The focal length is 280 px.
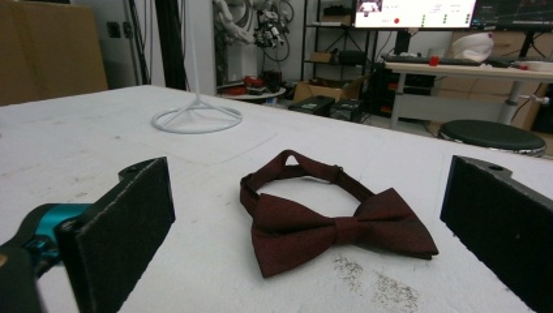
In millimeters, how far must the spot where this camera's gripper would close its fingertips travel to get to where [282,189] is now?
147

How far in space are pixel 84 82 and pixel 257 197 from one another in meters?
2.05

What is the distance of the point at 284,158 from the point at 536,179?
25.6 centimetres

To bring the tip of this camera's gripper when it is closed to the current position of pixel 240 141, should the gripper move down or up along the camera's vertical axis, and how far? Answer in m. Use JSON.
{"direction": "up", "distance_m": 0.025}

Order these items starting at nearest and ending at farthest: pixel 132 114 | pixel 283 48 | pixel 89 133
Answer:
pixel 89 133
pixel 132 114
pixel 283 48

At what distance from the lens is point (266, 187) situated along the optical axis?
0.852 ft

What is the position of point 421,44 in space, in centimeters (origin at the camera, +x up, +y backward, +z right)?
(103.9, -263.6, 136.2)

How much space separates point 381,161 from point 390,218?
131 mm

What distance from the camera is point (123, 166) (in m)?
0.29

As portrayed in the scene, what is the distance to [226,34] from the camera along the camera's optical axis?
2919 mm

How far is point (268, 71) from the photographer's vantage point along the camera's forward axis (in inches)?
140.32

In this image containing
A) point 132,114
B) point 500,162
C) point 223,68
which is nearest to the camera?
point 500,162

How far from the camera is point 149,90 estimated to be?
64.6cm

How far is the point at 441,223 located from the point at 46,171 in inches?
14.27

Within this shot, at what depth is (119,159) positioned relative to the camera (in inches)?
12.13

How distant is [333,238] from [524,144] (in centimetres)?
104.7

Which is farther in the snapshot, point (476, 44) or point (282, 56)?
point (282, 56)

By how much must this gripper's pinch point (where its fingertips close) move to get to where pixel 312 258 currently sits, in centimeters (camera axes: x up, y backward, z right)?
(-5.7, -6.1, 1.3)

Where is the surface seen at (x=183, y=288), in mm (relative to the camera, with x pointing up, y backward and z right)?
(-74, -157, -52)

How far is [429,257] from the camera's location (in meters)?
0.18

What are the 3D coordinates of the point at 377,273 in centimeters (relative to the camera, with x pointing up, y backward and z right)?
(-7.1, -17.0, 6.1)

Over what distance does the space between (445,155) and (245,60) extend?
118.47 inches

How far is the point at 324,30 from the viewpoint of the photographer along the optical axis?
10.485ft

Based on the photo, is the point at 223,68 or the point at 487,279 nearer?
the point at 487,279

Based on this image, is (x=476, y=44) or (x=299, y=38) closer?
(x=476, y=44)

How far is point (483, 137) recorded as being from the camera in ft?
3.10

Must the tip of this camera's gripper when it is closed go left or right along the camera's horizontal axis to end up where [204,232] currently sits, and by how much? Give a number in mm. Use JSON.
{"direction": "left", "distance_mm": 60}
